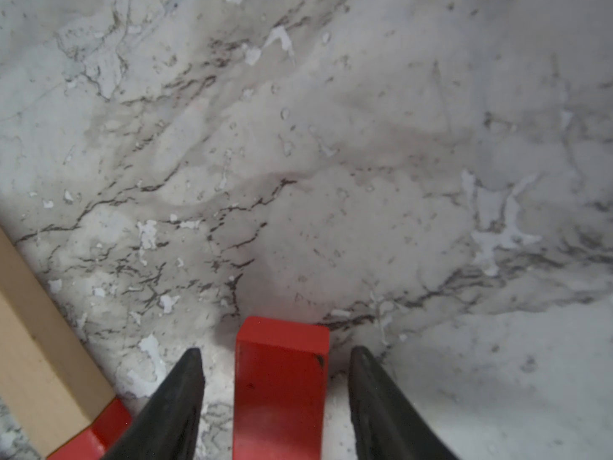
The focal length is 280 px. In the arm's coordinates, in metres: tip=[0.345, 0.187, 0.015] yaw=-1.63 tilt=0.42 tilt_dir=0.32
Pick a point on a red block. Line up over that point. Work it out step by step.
Red block: pixel (281, 350)
Spot straight below the gripper: (269, 366)
Offset right in the image ≈ 0.004 m
Offset up in the image ≈ 0.010 m
Image right, in the arm's axes = (cos(yaw), sin(yaw)) = (cos(-1.63), sin(-1.63)) = (-0.059, -0.998)
Image up, in the arm's axes = (-sin(yaw), cos(yaw)) = (0.998, -0.059)
Move = offset right × image right + offset up × image up = 0.004 × (-0.059, -0.998) + 0.010 × (0.998, -0.059) = (0.010, -0.005) m
Target = tip + move = (0.345, 0.187) + (0.010, -0.005) = (0.355, 0.182) m
Distance to move = √(0.010² + (-0.005)²) = 0.011 m
Lined up already (within 0.02 m)? 0.011 < 0.02, so yes
